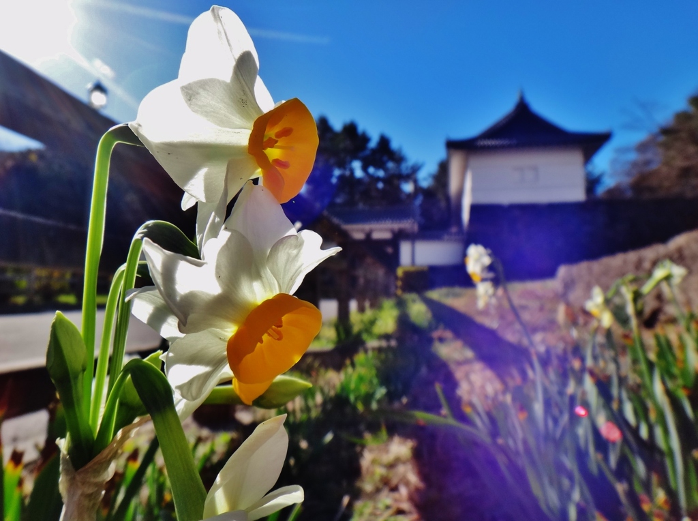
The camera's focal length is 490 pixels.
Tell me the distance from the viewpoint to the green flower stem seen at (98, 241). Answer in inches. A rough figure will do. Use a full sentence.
In camera coordinates, the green flower stem seen at (98, 241) has a depth of 3 inches.
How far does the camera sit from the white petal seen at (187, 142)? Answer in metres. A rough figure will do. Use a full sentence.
The z-distance from the camera to the white petal seen at (187, 142) is 0.07 metres.
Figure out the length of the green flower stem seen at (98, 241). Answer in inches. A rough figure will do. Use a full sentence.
The actual length of the green flower stem seen at (98, 241) is close to 2 inches.
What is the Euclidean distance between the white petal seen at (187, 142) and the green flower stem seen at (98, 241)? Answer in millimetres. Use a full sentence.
The 3D distance between the white petal seen at (187, 142) and the green flower stem seen at (98, 241) comes to 22 millimetres.
